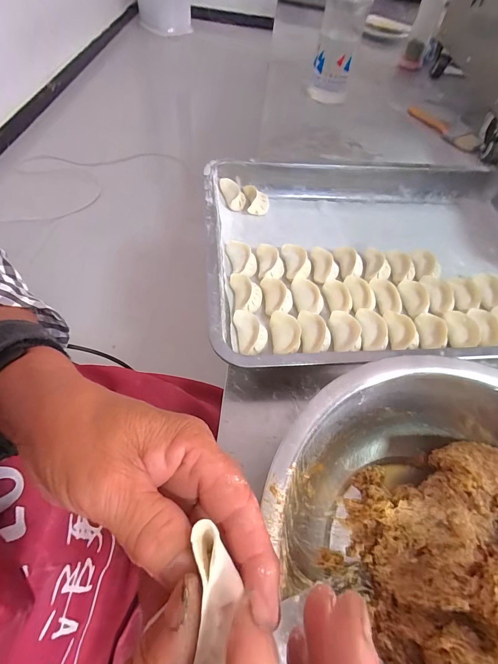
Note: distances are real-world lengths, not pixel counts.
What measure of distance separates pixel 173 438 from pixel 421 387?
0.221 metres

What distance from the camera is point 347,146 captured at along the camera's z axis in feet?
2.125

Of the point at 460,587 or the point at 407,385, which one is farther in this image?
the point at 407,385

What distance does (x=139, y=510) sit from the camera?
121 millimetres

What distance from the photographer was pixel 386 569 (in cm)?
24.0

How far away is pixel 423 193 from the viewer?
1.741ft

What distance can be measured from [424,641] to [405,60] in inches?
48.22

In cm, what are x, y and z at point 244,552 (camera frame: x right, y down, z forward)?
(-0.2, 8.6, 12.7)

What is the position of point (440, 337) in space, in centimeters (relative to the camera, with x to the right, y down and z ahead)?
(21.2, 0.6, 36.0)

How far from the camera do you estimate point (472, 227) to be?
542 millimetres

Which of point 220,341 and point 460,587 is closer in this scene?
point 460,587

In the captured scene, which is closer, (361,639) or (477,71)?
(361,639)

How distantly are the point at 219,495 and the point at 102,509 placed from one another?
0.044 m

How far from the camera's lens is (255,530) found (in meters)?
0.129

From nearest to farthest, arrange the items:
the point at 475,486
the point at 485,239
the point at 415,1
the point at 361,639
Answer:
the point at 361,639, the point at 475,486, the point at 485,239, the point at 415,1

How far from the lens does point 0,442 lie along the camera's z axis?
179mm

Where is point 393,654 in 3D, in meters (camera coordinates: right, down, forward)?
(0.097, 0.218, 0.219)

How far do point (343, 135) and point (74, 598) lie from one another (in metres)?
0.807

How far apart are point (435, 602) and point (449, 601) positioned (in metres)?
0.013

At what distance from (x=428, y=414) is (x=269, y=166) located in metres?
0.425

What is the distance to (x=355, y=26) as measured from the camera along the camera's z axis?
0.674 meters

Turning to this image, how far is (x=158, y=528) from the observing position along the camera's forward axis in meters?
0.121

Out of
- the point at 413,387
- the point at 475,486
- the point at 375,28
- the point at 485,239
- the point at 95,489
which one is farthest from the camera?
the point at 375,28
